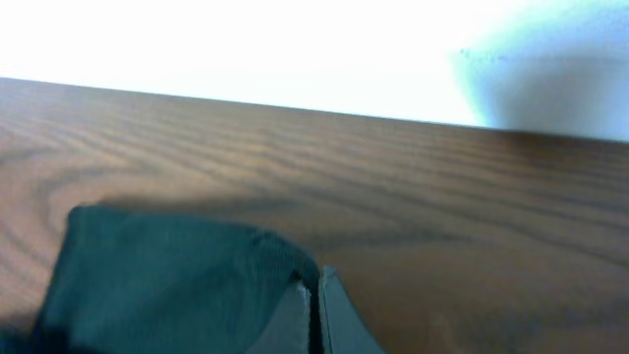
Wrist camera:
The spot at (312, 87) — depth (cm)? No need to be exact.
19 cm
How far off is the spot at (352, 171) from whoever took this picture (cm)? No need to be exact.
19 cm
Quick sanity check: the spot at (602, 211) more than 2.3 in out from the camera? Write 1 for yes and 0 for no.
1
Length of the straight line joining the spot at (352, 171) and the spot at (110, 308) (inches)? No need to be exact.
6 in
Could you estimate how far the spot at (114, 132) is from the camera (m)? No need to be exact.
0.25 m
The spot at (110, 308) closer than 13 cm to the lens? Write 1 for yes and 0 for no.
0
